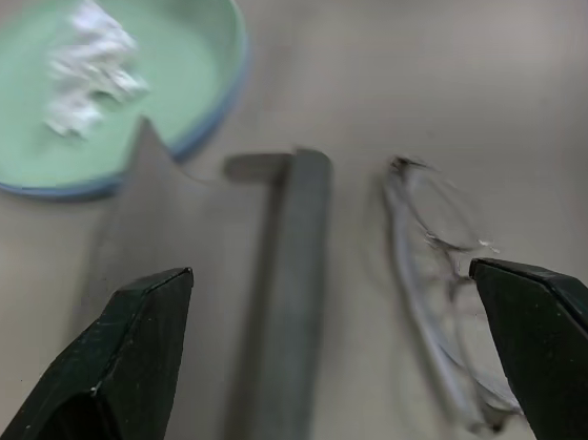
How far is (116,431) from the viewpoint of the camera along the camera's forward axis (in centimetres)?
6.0

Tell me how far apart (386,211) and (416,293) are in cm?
4.6

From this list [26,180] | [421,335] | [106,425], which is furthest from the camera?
[26,180]

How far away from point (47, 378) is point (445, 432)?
0.161m

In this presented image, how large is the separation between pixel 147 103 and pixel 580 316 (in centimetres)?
27.2

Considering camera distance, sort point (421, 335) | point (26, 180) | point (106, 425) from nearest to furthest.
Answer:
1. point (106, 425)
2. point (421, 335)
3. point (26, 180)

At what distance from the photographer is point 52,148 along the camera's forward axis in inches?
10.56

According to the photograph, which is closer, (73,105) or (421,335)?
(421,335)

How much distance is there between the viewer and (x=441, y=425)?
0.559ft

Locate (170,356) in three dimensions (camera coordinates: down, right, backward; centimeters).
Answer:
(2.8, -2.5, -8.4)

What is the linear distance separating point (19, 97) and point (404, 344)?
30.4cm

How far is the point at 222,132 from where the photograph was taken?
0.256m

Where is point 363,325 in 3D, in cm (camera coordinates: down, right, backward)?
(4.9, 3.2, -19.4)

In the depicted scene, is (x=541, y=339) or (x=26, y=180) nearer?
(x=541, y=339)

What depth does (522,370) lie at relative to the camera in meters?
0.082

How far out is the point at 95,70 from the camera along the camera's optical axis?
294 millimetres

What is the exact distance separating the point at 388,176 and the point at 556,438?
17.1cm

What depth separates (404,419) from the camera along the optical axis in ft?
0.567

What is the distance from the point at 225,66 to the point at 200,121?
0.055m

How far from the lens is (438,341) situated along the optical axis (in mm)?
187

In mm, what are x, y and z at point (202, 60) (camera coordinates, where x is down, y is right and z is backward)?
(-111, -63, -291)

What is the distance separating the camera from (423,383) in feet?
0.587

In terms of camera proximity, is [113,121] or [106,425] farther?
[113,121]
